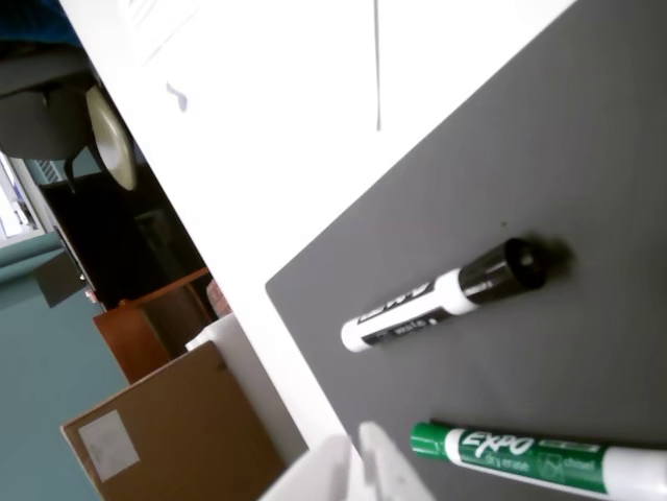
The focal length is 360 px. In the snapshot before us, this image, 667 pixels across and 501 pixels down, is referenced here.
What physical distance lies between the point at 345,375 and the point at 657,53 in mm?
235

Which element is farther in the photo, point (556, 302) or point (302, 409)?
point (302, 409)

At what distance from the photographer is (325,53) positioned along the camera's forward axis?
0.521 feet

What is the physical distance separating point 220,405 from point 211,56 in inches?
21.51

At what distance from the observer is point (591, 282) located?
0.375ft

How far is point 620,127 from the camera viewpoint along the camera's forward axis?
0.093 m

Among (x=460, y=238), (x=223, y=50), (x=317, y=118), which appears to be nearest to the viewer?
(x=460, y=238)

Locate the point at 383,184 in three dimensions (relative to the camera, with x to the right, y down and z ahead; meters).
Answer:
(0.023, -0.032, 0.163)

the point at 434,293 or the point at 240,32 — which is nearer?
the point at 434,293

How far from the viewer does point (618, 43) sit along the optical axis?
87mm

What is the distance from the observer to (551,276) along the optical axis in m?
0.123

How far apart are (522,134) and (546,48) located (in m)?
0.023

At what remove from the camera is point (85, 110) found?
2.103m

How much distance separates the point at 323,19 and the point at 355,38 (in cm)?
2.0

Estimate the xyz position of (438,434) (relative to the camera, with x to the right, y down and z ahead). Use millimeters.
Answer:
(55, 92, 188)

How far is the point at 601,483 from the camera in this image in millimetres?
119

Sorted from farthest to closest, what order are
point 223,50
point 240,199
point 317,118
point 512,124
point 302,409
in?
point 302,409, point 240,199, point 223,50, point 317,118, point 512,124

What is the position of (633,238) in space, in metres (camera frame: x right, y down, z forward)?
(0.084, -0.005, 0.101)

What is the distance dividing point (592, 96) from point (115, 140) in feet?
7.665

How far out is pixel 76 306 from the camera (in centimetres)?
275.6

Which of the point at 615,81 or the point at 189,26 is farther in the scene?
the point at 189,26

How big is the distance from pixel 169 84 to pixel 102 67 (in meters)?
0.191

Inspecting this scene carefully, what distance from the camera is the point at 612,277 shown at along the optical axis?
0.109 metres
